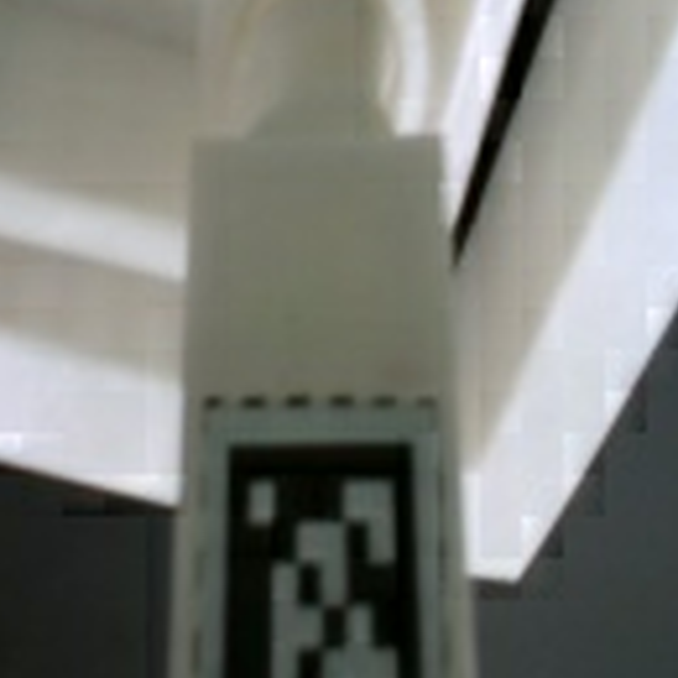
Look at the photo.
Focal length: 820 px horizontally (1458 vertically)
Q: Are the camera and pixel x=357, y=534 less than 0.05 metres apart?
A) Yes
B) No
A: B)
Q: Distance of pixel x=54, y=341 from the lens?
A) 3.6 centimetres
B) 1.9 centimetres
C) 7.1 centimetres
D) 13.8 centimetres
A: D)
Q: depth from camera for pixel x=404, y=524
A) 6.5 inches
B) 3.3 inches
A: B)
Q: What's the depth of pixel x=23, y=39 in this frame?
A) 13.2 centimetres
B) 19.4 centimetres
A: A)
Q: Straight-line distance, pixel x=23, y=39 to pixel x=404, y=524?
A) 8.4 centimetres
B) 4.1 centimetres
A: A)
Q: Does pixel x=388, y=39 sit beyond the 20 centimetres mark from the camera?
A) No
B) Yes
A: A)
